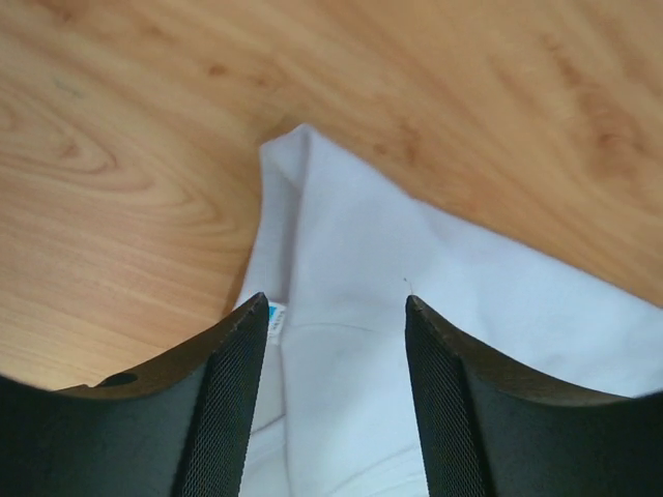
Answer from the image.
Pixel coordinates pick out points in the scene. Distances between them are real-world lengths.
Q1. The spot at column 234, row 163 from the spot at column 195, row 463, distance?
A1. 6.3 inches

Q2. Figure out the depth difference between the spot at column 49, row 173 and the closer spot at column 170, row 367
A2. 3.9 inches

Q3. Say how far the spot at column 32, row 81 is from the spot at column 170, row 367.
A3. 6.6 inches

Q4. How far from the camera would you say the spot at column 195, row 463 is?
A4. 3.0 inches

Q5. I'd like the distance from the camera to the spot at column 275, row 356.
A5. 9.0 inches

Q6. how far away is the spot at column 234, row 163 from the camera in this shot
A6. 8.2 inches

